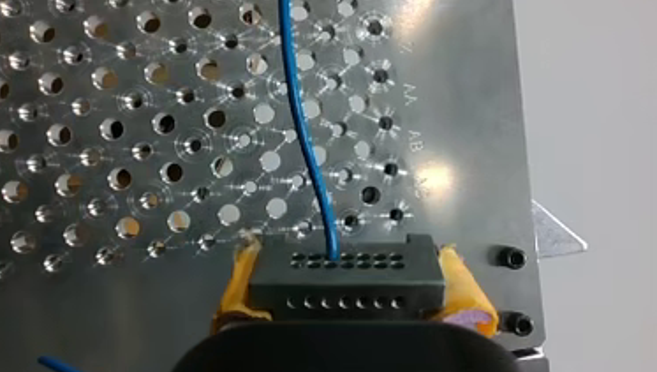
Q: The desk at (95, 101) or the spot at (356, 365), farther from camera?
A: desk at (95, 101)
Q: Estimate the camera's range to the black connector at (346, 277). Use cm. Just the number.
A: 10.8
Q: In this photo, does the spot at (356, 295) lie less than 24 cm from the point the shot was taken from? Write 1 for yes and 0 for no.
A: 1
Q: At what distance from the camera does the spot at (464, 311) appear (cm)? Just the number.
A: 10.9
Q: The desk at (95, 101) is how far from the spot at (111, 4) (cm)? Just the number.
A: 3.8
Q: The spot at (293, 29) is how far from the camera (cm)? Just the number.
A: 21.9
